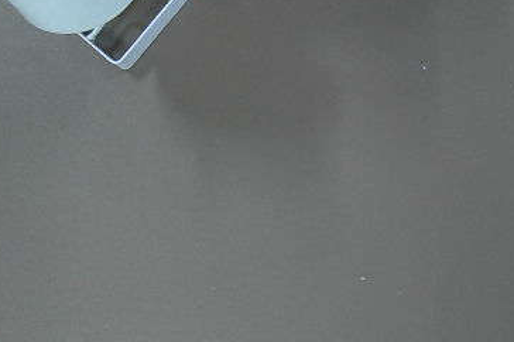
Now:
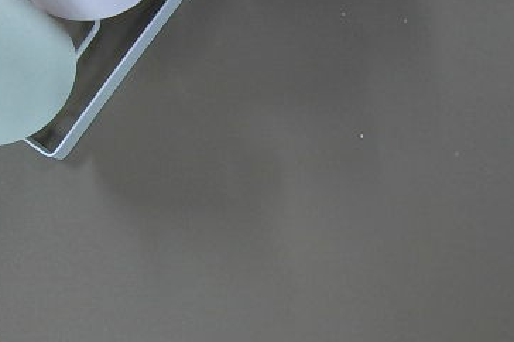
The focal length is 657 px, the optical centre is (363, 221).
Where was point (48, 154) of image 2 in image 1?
[114, 62]
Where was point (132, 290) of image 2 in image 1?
[182, 203]
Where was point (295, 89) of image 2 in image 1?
[361, 16]
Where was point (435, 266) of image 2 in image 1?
[488, 205]
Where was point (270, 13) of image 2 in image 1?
out of view
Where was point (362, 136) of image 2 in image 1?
[424, 67]
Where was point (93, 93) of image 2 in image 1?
[161, 6]
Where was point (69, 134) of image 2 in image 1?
[135, 44]
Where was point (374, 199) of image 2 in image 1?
[432, 132]
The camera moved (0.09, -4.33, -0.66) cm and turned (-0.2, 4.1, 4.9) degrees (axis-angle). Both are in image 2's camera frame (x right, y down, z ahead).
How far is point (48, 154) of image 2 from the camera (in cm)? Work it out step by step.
Same point in image 1: (114, 62)
Lens distortion: small
Corrected for the turn = (114, 62) rotated by (0.2, -4.1, -4.9) degrees = (45, 79)
Parallax in y = 79 − 154 = -75 px
Pixels from centre = 79 − 221 = -142 px
Depth = (focal length × move down − pixels from centre × move ahead) / parallax = (657 × (-4.33) − (-142) × (-0.66)) / (-75) = (-2844.81 − 93.72) / (-75) = -2938.53 / (-75) = 39.2 cm
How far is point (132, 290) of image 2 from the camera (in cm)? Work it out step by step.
Same point in image 1: (182, 203)
Lens distortion: small
Corrected for the turn = (182, 203) rotated by (0.2, -4.1, -4.9) degrees = (129, 218)
Parallax in y = 218 − 290 = -72 px
Pixels from centre = 218 − 221 = -3 px
Depth = (focal length × move down − pixels from centre × move ahead) / parallax = (657 × (-4.33) − (-3) × (-0.66)) / (-72) = (-2844.81 − 1.98) / (-72) = -2846.79 / (-72) = 39.5 cm
